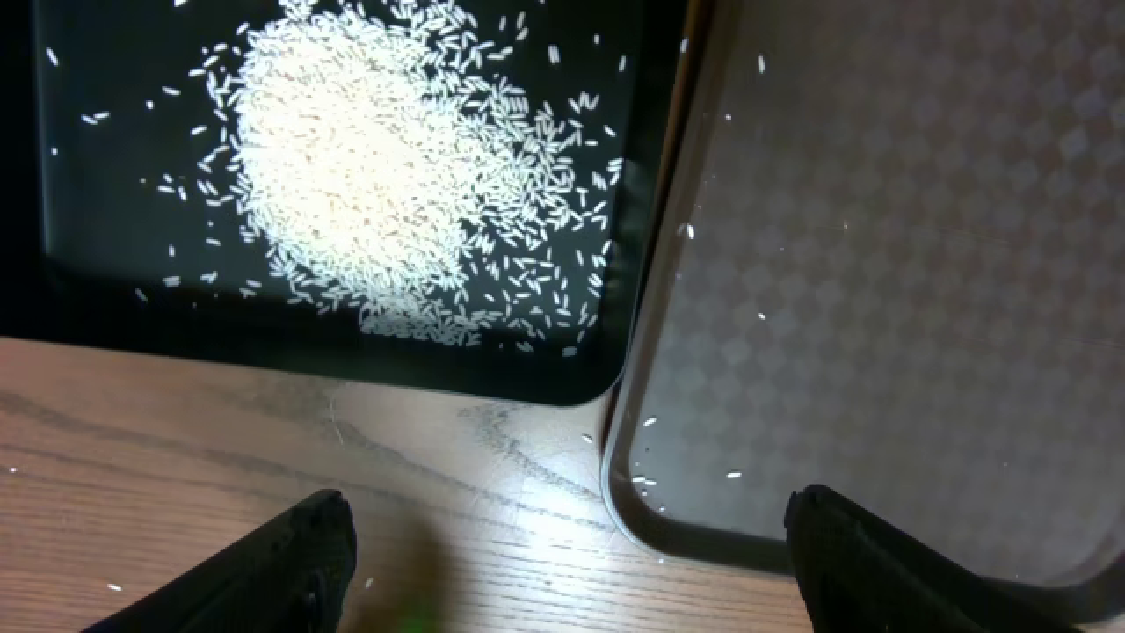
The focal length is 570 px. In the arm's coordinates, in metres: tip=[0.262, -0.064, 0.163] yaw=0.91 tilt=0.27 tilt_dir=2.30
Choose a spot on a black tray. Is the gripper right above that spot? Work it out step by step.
Black tray: pixel (83, 211)
Spot straight below the gripper: (546, 321)
Offset right in the image ≈ -0.204 m
Offset up in the image ≈ 0.049 m
Image right, in the arm's axes = (cos(yaw), sin(yaw)) = (cos(0.91), sin(0.91)) = (0.614, 0.790)
Image up, in the arm's axes = (-sin(yaw), cos(yaw)) = (-0.790, 0.614)
Move = offset right · image right + offset up · image up = -0.204 · (0.614, 0.790) + 0.049 · (-0.790, 0.614) = (-0.164, -0.131) m
Goal = tip + move = (0.262, -0.064) + (-0.164, -0.131) = (0.098, -0.195) m
Distance to move = √((-0.164)² + (-0.131)²) = 0.210 m
Lined up (within 0.02 m)? 0.210 ≥ 0.02, so no
